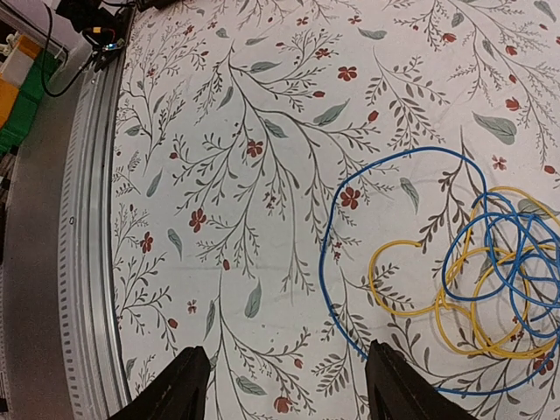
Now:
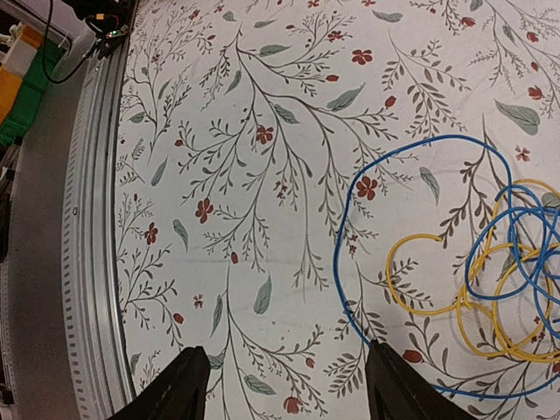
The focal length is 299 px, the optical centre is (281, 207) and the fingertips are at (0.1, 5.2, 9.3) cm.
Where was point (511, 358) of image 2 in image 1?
[491, 356]
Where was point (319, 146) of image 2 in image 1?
[306, 159]
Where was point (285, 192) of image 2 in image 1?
[274, 203]
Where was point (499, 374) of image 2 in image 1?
[480, 371]
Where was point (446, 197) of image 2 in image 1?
[425, 205]
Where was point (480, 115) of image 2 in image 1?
[459, 128]
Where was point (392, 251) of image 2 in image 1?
[374, 257]
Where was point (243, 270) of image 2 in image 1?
[234, 277]
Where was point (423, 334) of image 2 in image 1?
[405, 335]
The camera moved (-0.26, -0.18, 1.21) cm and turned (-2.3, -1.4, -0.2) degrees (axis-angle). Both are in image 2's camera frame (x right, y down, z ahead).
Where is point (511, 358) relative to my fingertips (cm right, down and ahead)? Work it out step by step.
Match in image 1: (491, 356)
Lens distortion: too large to triangulate
Estimated depth ≈ 11.3 cm
Right of the camera ≈ 12.4 cm
Down from the camera ≈ 8.1 cm
Offset = (right, down, depth) − fingertips = (12.4, 8.1, 11.3) − (0.1, 5.2, 9.3) = (12.3, 2.9, 2.0) cm
Between the fingers? no
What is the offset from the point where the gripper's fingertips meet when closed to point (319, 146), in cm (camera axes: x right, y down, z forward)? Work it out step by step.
Match in image 1: (306, 159)
Lens distortion: small
Corrected for the turn = (306, 159) rotated by (2.3, 1.4, 0.2) degrees = (314, 147)
Shift in x = 314 − 319 = -5 px, too small to triangulate
Estimated depth ≈ 19.6 cm
Right of the camera = (x − centre x) × depth / focal length = (319 − 281) × 19.6 / 299 = 2.5 cm
Down from the camera = (y − centre y) × depth / focal length = (146 − 207) × 19.6 / 299 = -4.0 cm
Offset = (right, down, depth) − fingertips = (2.5, -4.0, 19.6) − (0.1, 5.2, 9.3) = (2.4, -9.2, 10.3) cm
Between the fingers? no
